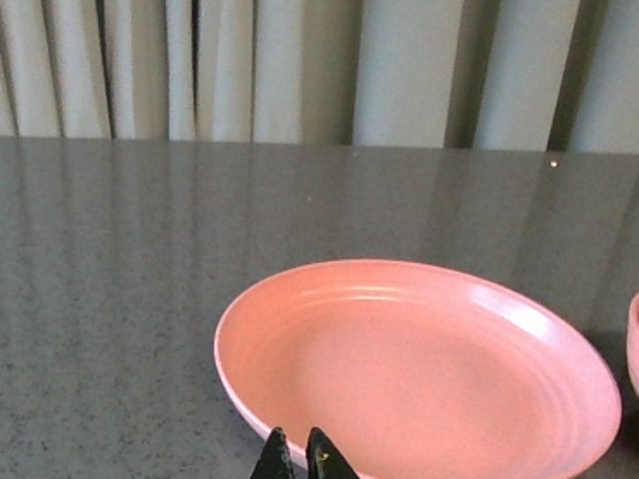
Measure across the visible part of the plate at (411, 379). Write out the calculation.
Physical span ≈ 19.0 cm
Opposite edges: (212, 348), (618, 422)
Span in the image = √((618 − 212)² + (422 − 348)²) = 413 px
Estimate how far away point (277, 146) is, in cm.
72.4
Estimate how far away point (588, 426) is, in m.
0.319
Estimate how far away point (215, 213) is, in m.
0.568
